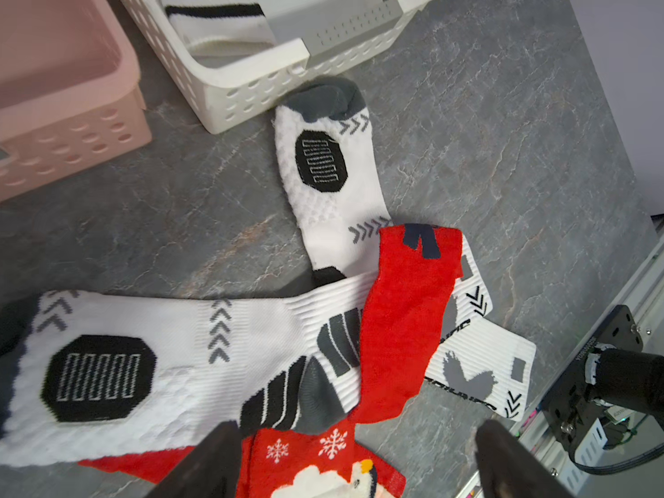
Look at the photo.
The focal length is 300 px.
the pink basket @ (34, 70) vert. offset from the tool axis, wrist cam (centimetres): 10 up
the plain red sock @ (419, 251) side-to-side offset from the jaws (centimetres): 6 to the right
the pink basket @ (34, 70) offset left or right of the fingertips (centimetres): 20 to the left
fingertip plane to the pink basket @ (34, 70) (centimetres): 16
